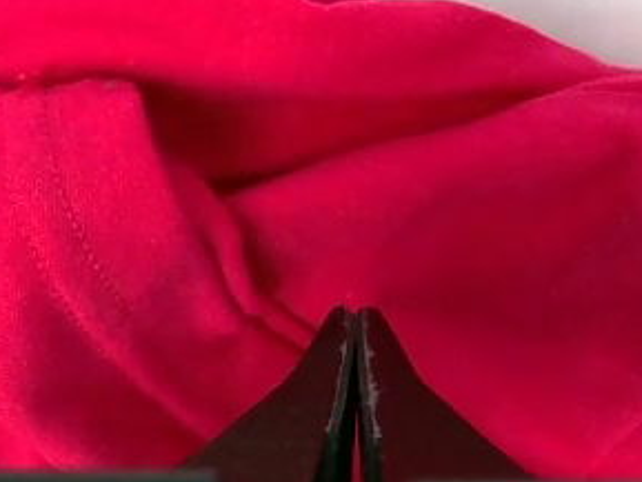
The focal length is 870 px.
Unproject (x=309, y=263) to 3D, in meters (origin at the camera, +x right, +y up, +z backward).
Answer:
(-0.002, -0.004, -0.146)

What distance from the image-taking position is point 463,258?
0.142m

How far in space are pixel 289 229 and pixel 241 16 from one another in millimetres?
35

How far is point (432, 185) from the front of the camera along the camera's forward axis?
0.138 meters

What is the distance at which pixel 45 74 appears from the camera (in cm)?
14.7

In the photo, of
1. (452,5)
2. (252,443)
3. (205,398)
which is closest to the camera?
(252,443)

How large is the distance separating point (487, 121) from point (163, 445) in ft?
0.263

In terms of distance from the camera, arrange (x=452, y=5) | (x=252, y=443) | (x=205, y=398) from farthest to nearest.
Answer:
(x=205, y=398), (x=452, y=5), (x=252, y=443)

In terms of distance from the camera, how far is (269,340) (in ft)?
0.494

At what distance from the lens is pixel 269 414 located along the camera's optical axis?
0.327 feet

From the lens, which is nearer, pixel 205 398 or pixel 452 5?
pixel 452 5

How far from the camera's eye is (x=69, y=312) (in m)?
0.143

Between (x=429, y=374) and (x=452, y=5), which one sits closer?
(x=452, y=5)

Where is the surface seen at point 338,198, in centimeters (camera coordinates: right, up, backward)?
(0.3, 0.7, -14.2)

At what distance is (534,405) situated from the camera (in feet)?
0.508

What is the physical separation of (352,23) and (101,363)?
6.9 cm

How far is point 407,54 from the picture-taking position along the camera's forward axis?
13.2 cm

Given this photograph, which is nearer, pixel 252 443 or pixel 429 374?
pixel 252 443

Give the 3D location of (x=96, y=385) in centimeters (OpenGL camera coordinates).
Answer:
(-3.8, -2.4, -14.9)

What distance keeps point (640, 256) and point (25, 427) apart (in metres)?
0.106

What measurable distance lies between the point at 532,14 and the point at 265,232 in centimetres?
6.1

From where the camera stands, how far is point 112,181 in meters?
0.139
